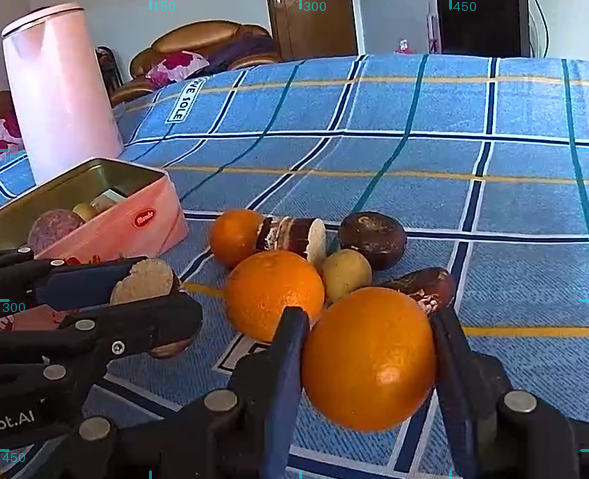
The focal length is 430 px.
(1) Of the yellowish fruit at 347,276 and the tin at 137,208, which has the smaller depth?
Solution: The yellowish fruit.
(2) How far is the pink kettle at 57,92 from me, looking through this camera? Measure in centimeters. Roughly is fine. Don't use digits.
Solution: Forty-four centimetres.
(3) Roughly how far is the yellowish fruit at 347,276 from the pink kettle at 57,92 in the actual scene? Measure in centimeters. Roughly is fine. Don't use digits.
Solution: Forty-four centimetres.
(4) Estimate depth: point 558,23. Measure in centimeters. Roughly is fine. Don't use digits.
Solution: One hundred twenty-four centimetres.
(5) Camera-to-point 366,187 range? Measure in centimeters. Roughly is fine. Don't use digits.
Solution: Thirty-one centimetres.
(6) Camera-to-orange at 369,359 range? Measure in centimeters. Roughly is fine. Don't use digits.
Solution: Ten centimetres.
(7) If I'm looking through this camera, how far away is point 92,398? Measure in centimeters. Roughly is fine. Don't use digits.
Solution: Eighteen centimetres.
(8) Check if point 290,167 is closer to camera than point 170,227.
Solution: No.
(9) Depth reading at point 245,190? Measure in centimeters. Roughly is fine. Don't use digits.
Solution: Thirty-five centimetres.
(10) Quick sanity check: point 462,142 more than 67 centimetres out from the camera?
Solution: No.
